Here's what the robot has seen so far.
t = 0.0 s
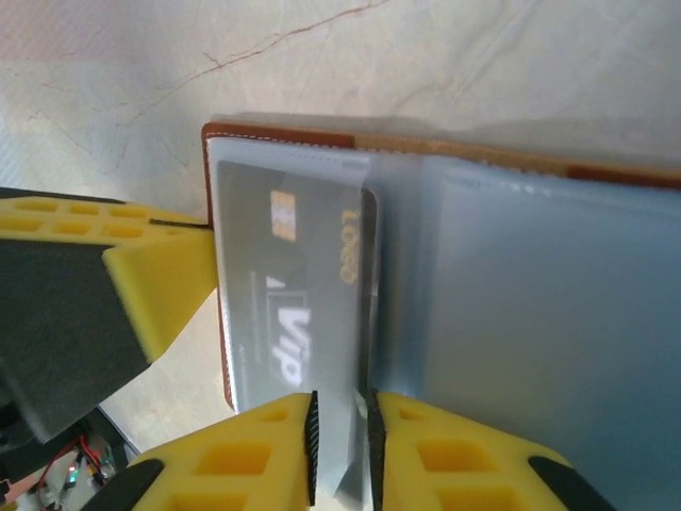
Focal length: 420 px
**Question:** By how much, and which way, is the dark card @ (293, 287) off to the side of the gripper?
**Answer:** 1.2 cm left, roughly.

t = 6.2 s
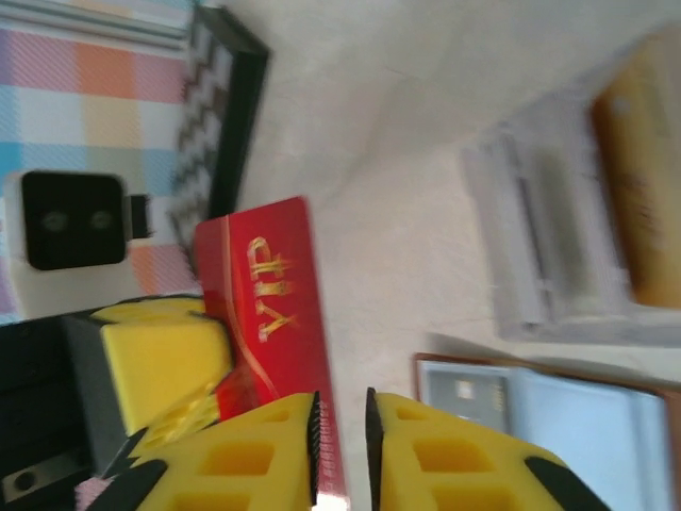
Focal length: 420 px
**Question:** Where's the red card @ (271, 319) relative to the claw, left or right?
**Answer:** My answer: left.

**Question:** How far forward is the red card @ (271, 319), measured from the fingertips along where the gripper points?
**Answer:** Looks like 3.1 cm.

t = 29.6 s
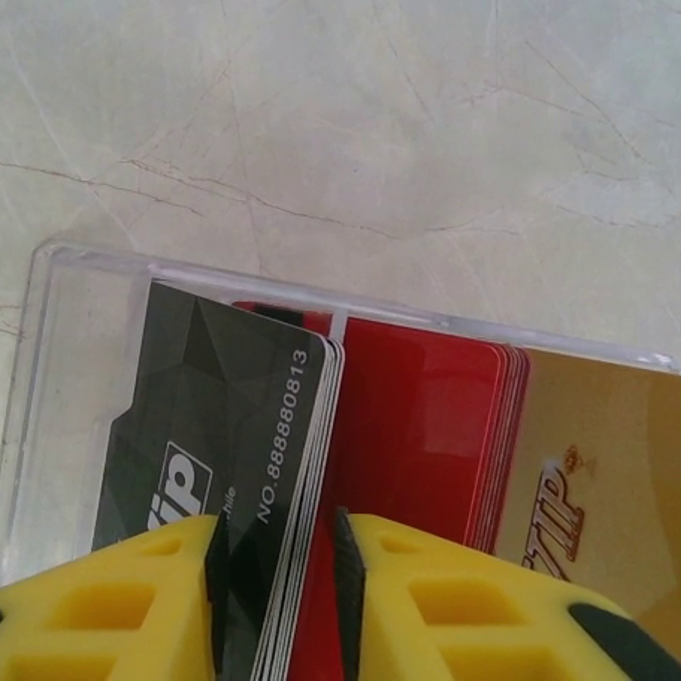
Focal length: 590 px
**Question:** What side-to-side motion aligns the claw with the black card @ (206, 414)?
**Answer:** Should be 1.3 cm left.

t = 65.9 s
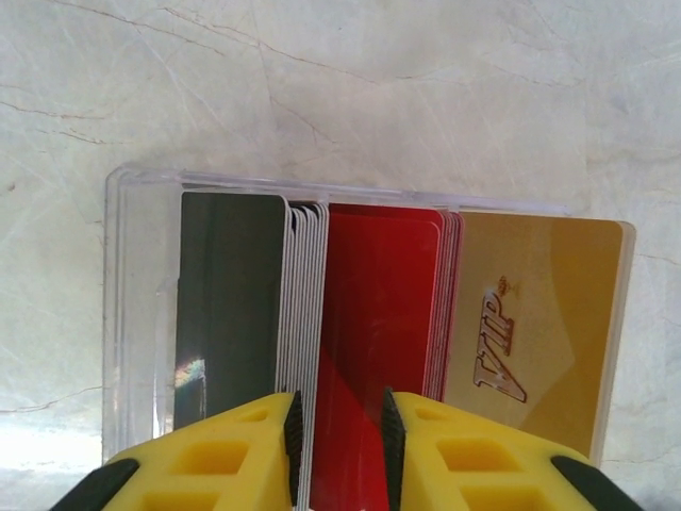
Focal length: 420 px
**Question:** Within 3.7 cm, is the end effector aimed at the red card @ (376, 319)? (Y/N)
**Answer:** Y

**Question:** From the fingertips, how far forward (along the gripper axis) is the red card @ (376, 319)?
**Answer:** 1.7 cm in the pointing direction.

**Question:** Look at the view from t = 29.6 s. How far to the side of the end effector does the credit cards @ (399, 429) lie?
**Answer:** Should be 2.0 cm right.

